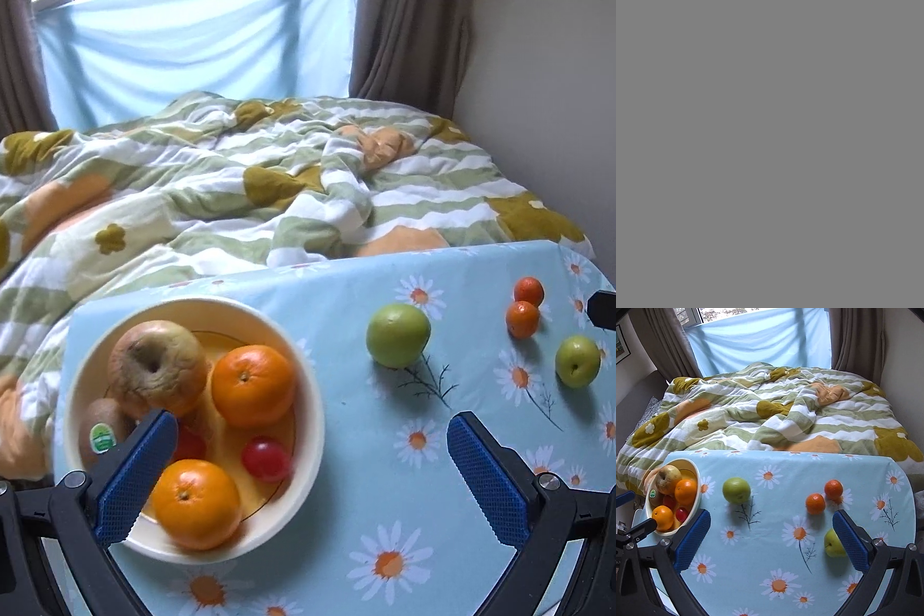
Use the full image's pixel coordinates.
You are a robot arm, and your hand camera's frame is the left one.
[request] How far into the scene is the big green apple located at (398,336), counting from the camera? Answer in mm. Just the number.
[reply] 230
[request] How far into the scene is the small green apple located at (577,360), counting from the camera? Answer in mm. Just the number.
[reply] 230
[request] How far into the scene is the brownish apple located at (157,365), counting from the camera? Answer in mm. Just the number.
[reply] 189
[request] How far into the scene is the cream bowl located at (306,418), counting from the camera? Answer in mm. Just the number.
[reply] 212
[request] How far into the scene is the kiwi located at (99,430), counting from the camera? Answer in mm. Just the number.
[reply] 176
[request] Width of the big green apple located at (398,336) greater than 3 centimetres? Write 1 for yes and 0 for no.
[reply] 1
